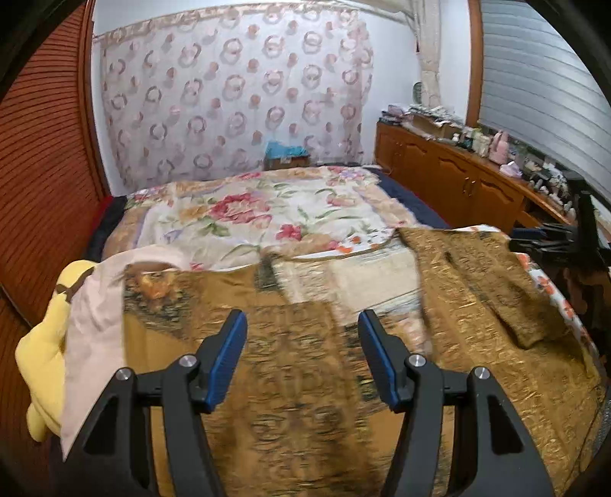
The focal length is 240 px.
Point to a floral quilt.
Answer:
(260,214)

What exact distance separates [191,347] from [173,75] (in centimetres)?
197.6

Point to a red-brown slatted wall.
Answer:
[42, 153]

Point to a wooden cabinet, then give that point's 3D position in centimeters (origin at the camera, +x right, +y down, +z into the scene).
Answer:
[451, 176], at (100.2, -52.6, 130.0)

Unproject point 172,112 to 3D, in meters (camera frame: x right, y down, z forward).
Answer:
(-1.022, -1.101, 1.378)

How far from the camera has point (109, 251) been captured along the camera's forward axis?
62.7 centimetres

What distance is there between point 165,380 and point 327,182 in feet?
4.00

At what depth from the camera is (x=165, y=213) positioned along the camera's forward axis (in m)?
0.90

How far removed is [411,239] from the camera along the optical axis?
0.30m

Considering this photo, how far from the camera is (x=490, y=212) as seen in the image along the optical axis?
41.46 inches

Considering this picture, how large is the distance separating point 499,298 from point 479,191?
50.36 inches

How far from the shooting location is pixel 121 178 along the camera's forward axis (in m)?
1.52

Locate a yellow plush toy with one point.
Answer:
(42, 344)

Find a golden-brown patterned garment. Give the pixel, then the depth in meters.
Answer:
(290,382), 0.160 meters

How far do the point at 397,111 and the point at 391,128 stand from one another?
0.17m

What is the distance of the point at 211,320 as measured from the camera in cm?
19.0

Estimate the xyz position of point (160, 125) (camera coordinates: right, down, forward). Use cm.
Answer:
(-113.0, -101.9, 139.7)

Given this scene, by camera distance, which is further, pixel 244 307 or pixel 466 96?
pixel 466 96

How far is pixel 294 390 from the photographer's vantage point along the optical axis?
15.6 centimetres

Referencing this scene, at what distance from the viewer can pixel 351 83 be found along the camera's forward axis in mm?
1599

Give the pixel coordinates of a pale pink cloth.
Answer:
[96, 317]

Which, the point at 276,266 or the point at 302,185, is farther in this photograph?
the point at 302,185

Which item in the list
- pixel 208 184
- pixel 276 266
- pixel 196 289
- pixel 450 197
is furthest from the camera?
pixel 450 197
